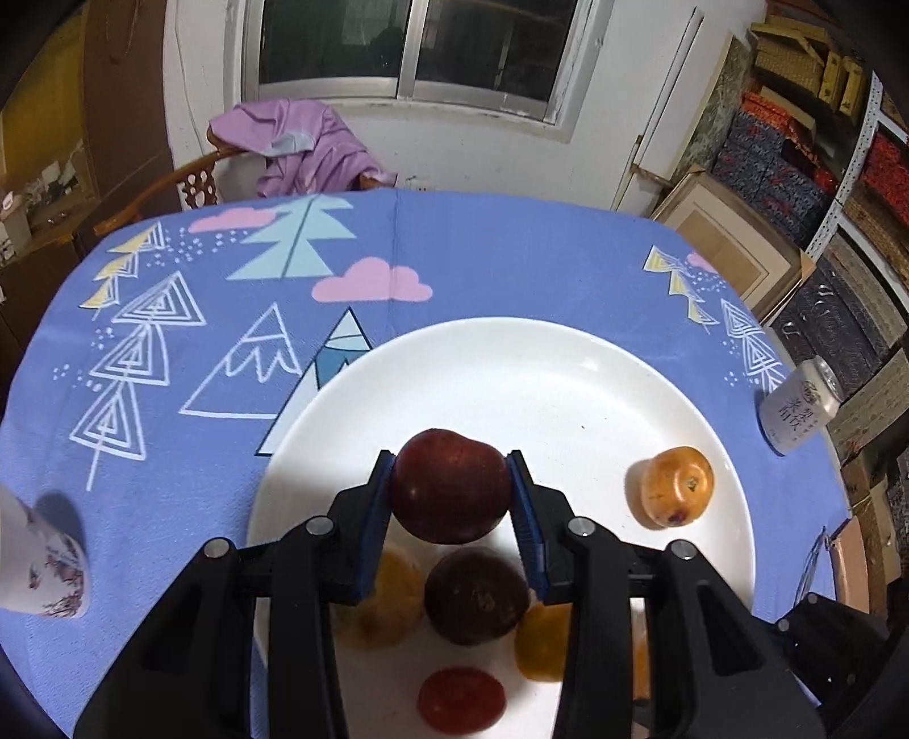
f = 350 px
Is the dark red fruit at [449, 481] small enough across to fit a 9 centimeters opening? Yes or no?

Yes

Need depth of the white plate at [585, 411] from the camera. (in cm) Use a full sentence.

From where the picture was taken, the white plate at [585, 411] is about 20.1 centimeters away.

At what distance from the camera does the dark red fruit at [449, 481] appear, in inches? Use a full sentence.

From the lens, the dark red fruit at [449, 481] is about 3.8 inches away.

